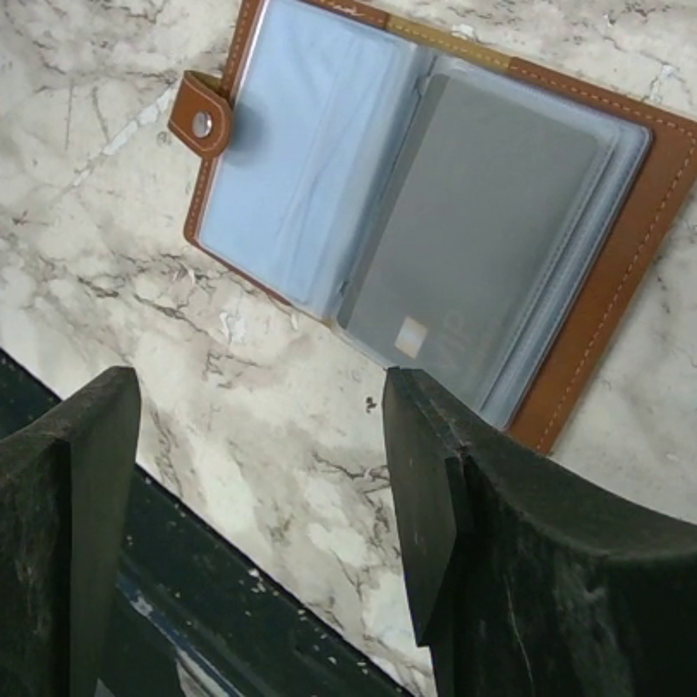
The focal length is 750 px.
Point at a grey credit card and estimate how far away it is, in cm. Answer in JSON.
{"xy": [502, 165], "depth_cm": 20.5}
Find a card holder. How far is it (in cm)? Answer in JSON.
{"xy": [440, 194], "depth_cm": 21.8}
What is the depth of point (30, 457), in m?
0.094
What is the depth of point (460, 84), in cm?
21.1
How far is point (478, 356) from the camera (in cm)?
21.6
